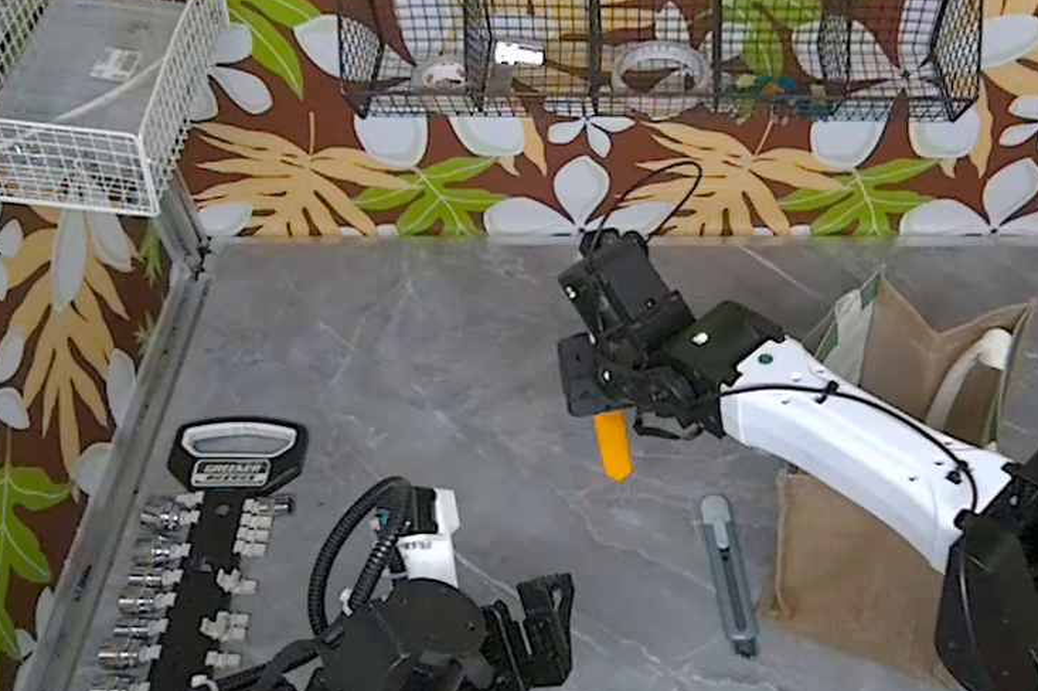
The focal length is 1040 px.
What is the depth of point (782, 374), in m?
0.652
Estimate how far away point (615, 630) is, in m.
0.924
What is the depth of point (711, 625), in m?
0.932
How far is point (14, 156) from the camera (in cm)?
77.8
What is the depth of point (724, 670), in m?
0.907
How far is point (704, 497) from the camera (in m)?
1.001
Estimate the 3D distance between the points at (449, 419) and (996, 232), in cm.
69.7
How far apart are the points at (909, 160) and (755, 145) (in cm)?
17.7
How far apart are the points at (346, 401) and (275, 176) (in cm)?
29.5
